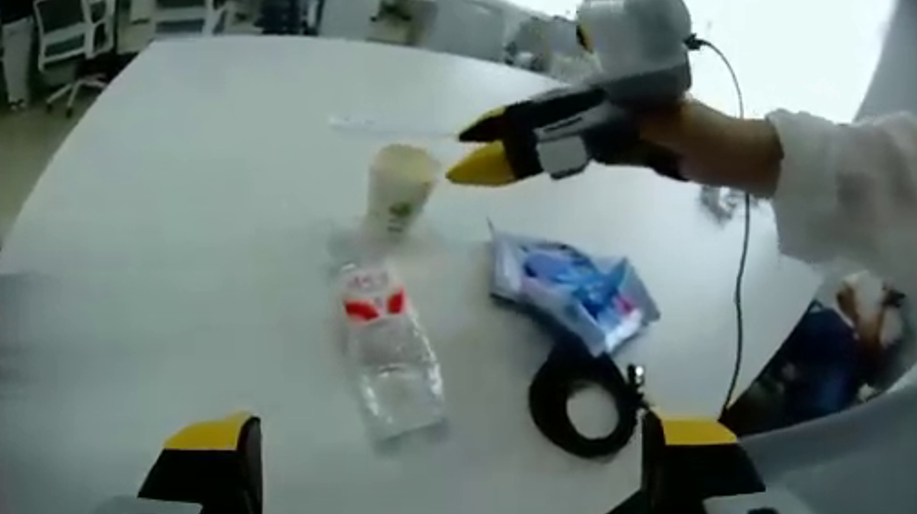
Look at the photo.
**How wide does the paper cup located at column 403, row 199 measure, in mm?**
58mm

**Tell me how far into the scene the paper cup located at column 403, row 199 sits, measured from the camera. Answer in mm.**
357mm

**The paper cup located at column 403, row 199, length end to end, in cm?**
9.4cm

